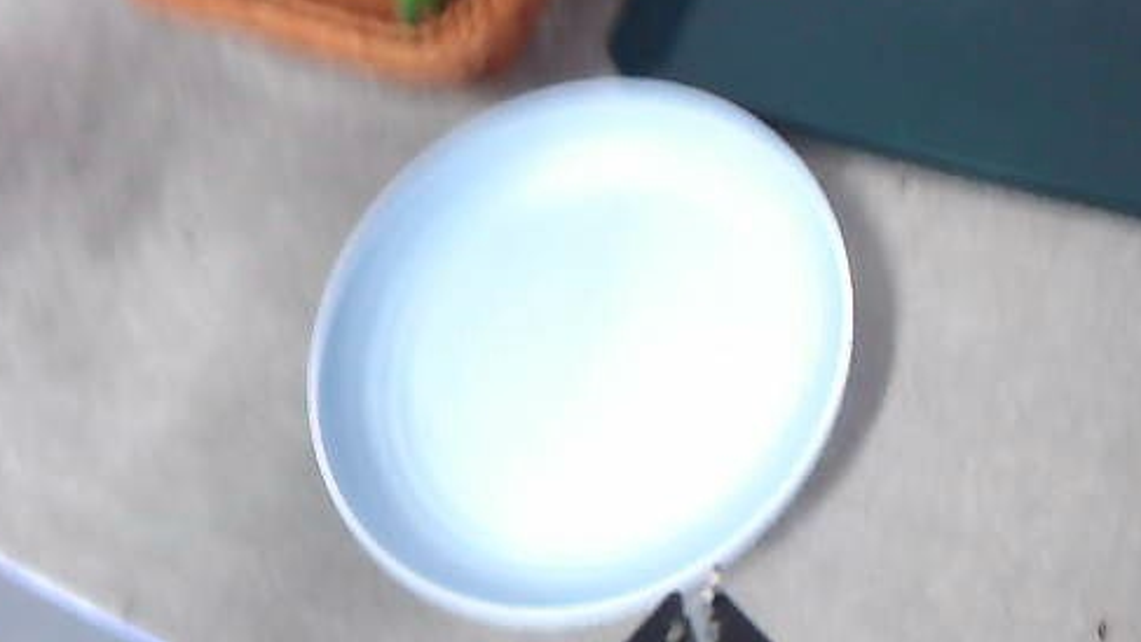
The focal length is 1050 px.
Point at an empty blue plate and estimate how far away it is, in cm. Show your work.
Pixel: (586, 338)
Endpoints: (328, 489), (833, 215)
Apparent size = sqrt((833 - 328)**2 + (489 - 215)**2) = 575 px
Actual size ~ 19.8 cm
Distance = focal length * actual size / apparent size = 1050 * 19.8 / 575 = 36.2 cm
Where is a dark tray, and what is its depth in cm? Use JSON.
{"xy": [1053, 22], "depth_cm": 37.4}
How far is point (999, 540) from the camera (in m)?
0.329
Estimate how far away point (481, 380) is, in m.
0.395
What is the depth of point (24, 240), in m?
0.477
